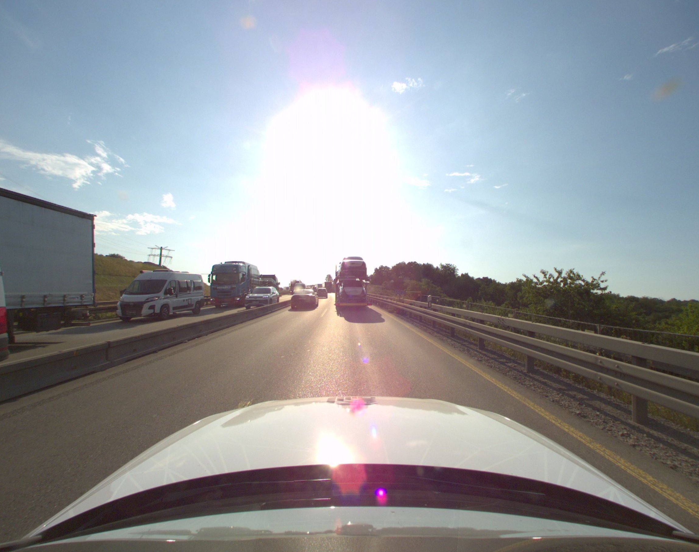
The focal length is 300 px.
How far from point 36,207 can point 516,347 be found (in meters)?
12.0

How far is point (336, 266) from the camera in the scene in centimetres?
2425

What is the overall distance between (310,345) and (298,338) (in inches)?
43.4

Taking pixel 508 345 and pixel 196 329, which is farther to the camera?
pixel 196 329

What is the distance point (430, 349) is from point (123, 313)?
14130mm

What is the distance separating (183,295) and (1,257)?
12169 millimetres

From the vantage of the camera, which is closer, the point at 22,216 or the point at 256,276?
the point at 22,216

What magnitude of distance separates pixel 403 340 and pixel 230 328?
667 cm

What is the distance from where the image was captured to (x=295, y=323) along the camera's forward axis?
13.0 m

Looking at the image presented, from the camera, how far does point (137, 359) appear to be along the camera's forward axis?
6391 millimetres

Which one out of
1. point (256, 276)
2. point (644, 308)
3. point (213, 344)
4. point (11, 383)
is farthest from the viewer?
point (256, 276)

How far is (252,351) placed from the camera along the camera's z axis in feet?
23.2

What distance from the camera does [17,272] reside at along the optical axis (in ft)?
16.7

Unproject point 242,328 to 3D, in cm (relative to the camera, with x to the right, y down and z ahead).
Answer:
(-418, 202, 1138)

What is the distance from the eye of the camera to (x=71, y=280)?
8792 millimetres

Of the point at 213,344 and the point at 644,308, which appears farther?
the point at 644,308

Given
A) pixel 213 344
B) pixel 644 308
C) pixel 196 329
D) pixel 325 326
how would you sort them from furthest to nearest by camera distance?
pixel 644 308 → pixel 325 326 → pixel 196 329 → pixel 213 344

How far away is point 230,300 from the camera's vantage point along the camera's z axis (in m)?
23.5

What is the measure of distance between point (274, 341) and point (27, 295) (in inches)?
199

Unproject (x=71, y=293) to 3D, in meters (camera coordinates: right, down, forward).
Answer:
(-8.35, 0.53, 8.81)

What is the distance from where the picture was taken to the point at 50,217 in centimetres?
832

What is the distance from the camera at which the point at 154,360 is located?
6254 mm

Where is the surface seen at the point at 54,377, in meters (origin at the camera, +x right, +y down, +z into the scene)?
(-4.72, 1.60, 4.65)
